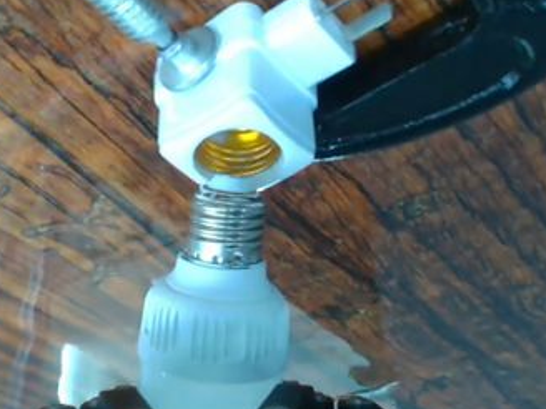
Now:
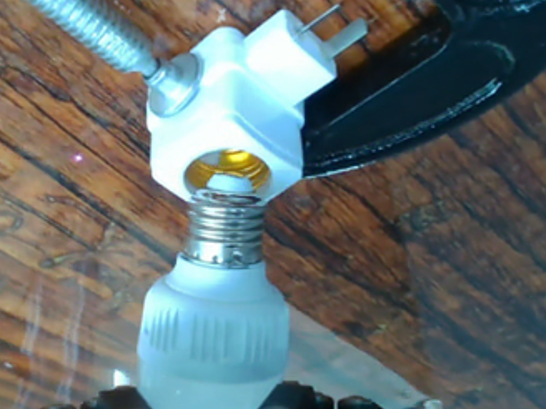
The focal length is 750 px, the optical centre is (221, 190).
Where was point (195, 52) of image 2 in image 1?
[211, 26]
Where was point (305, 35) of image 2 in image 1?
[328, 17]
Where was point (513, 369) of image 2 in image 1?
[483, 358]
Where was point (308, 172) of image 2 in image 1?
[317, 156]
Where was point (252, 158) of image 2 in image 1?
[262, 138]
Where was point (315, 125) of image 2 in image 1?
[328, 109]
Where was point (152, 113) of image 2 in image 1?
[162, 87]
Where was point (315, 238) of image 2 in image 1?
[307, 222]
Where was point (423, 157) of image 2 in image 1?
[425, 147]
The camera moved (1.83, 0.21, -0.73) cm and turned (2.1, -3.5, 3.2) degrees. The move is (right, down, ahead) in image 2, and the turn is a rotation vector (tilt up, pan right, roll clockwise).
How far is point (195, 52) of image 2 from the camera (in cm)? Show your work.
Match in image 1: (211, 26)
Lens distortion: small
With the camera's turn undone = (211, 26) rotated by (-2.1, 3.5, -3.2) degrees = (248, 54)
Disparity in x = 248 - 195 = 53 px
Pixels from centre = 248 - 221 = 27 px
Depth = (focal length * move right - pixels from centre * move ahead) / disparity = (750 * 1.83 - 27 * (-0.73)) / 53 = (1372.5 - (-19.71)) / 53 = 1392.21 / 53 = 26.3 cm
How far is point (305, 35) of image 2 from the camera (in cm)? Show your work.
Match in image 1: (328, 17)
Lens distortion: small
With the camera's turn undone = (328, 17) rotated by (-2.1, 3.5, -3.2) degrees = (365, 37)
Disparity in x = 365 - 305 = 60 px
Pixels from centre = 365 - 221 = 144 px
Depth = (focal length * move right - pixels from centre * move ahead) / disparity = (750 * 1.83 - 144 * (-0.73)) / 60 = (1372.5 - (-105.12)) / 60 = 1477.62 / 60 = 24.6 cm
